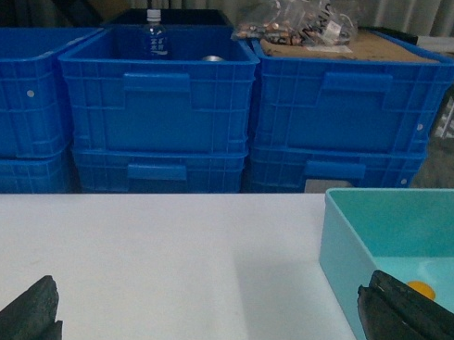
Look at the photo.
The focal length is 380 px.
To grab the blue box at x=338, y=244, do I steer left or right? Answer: right
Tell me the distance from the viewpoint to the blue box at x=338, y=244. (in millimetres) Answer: 415
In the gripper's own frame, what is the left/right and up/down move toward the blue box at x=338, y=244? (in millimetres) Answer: 166 to the right / 186 down
